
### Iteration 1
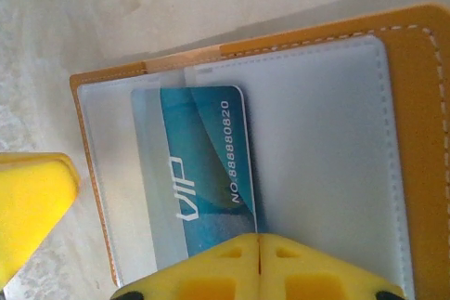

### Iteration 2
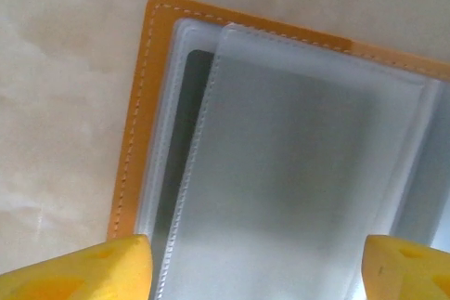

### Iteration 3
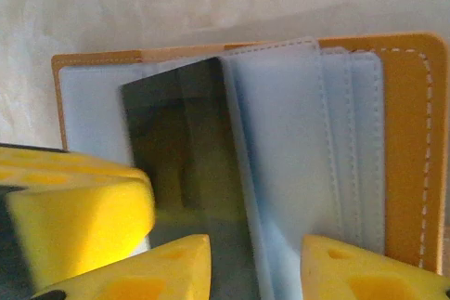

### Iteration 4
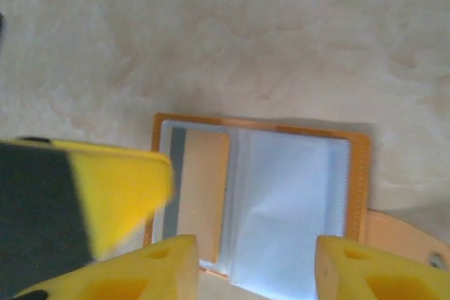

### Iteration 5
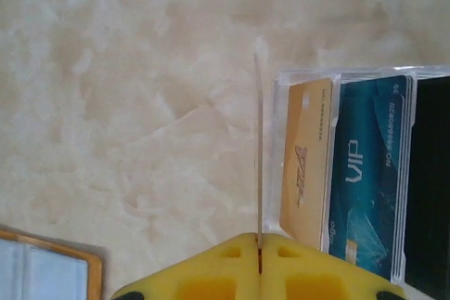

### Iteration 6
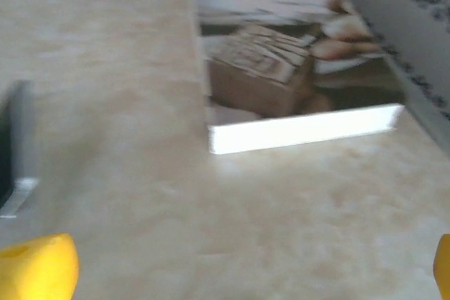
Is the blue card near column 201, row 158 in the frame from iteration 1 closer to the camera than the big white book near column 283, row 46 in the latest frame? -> yes
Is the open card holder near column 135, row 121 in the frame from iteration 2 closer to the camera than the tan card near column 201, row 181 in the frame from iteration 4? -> yes
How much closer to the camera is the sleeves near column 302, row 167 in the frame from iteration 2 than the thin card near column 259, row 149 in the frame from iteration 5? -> 13.1 centimeters
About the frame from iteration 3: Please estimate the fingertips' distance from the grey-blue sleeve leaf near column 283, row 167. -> 2.3 centimeters
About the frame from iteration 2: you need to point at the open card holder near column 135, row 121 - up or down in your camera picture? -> up
